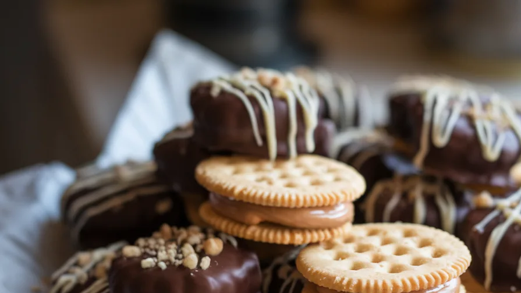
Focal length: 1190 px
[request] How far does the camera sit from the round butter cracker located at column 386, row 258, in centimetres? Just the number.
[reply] 33.5
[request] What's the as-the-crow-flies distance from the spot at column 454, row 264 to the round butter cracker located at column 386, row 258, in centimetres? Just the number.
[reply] 2.0
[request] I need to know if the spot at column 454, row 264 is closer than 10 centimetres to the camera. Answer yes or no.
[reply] No
